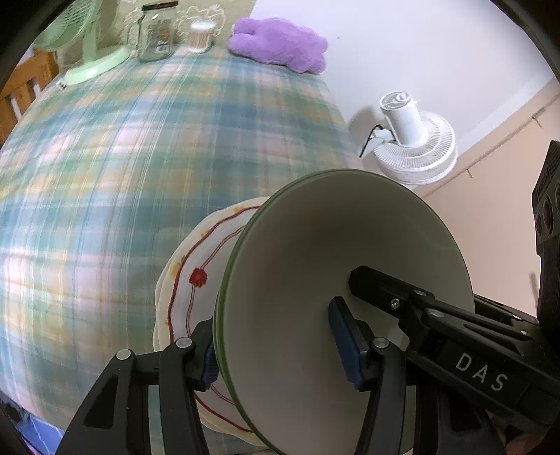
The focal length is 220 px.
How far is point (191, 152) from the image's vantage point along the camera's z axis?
21.5cm

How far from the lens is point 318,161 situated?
27.8cm

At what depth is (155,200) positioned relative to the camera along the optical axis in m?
0.183

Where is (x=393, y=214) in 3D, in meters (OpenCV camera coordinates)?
(0.058, -0.015, 0.102)

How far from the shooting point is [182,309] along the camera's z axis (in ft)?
0.389

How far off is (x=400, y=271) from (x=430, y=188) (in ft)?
3.661

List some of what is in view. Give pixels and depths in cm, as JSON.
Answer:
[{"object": "plate", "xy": [181, 279], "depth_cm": 12.3}]

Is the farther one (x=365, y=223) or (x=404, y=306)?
(x=365, y=223)

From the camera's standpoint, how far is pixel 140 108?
20.8cm

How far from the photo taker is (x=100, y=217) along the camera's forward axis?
0.156 meters

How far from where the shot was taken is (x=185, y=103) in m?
0.237

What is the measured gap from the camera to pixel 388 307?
0.097m

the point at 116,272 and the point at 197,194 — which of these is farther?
the point at 197,194

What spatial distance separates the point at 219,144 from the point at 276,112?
0.120 m

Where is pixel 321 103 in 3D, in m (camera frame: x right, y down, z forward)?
(0.074, -0.270, 0.345)

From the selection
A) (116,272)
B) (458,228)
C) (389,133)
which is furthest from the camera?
(458,228)

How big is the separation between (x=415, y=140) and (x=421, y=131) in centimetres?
3.3

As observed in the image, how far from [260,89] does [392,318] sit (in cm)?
38.0
